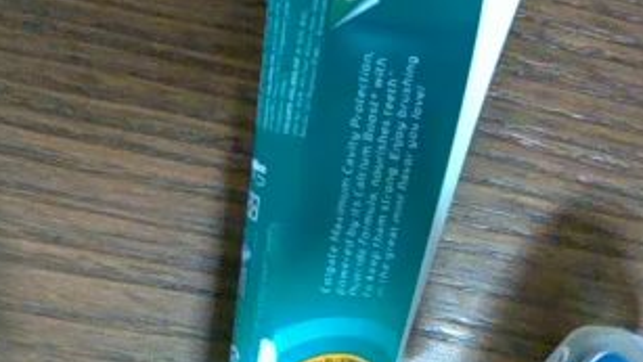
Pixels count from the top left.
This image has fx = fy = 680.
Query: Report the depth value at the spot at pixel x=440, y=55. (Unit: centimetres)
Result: It's about 8.6 cm away.
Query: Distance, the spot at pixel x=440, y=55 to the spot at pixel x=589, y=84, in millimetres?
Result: Approximately 29 mm.
